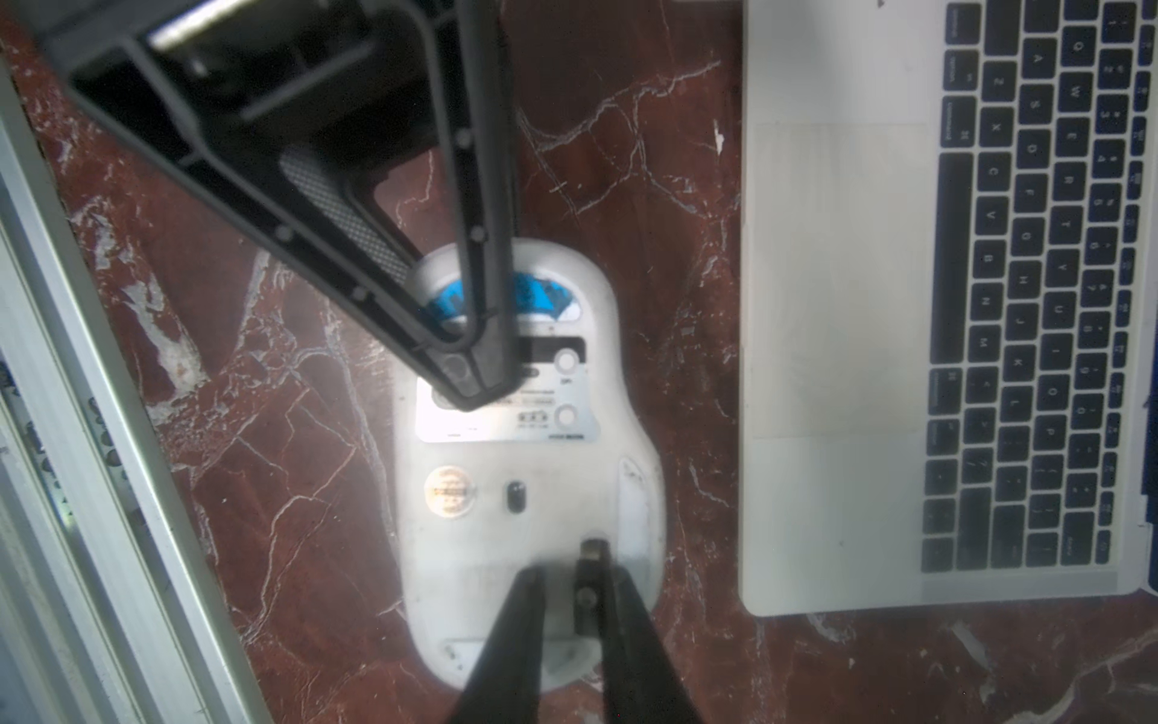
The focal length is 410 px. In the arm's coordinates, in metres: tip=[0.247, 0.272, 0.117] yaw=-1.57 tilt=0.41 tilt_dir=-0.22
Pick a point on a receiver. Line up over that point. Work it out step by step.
Receiver: at (592, 565)
Where the gripper would land: (571, 588)
Offset right in the image ≈ 0.005 m
Offset up in the image ≈ 0.007 m
Image right, in the arm's axes = (cos(yaw), sin(yaw)) = (cos(-1.57), sin(-1.57)) = (0.001, -1.000)
Image up, in the arm's axes = (-sin(yaw), cos(yaw)) = (1.000, 0.001)
Move = offset right × image right + offset up × image up = 0.005 × (0.001, -1.000) + 0.007 × (1.000, 0.001) = (0.007, -0.005) m
New position = tip + move = (0.247, 0.272) + (0.007, -0.005) = (0.254, 0.267) m
Length of the move = √(0.007² + (-0.005)²) = 0.009 m
Already lined up (within 0.02 m)? 0.009 < 0.02, so yes
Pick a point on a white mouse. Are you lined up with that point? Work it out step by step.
White mouse: at (526, 478)
Where the gripper would land: (571, 588)
Offset right in the image ≈ -0.010 m
Offset up in the image ≈ 0.025 m
Image right, in the arm's axes = (cos(yaw), sin(yaw)) = (cos(-1.57), sin(-1.57)) = (0.001, -1.000)
Image up, in the arm's axes = (-sin(yaw), cos(yaw)) = (1.000, 0.001)
Move = offset right × image right + offset up × image up = -0.010 × (0.001, -1.000) + 0.025 × (1.000, 0.001) = (0.025, 0.010) m
New position = tip + move = (0.247, 0.272) + (0.025, 0.010) = (0.272, 0.282) m
Length of the move = √(0.025² + 0.010²) = 0.027 m
Lined up (within 0.02 m)? 0.027 ≥ 0.02, so no
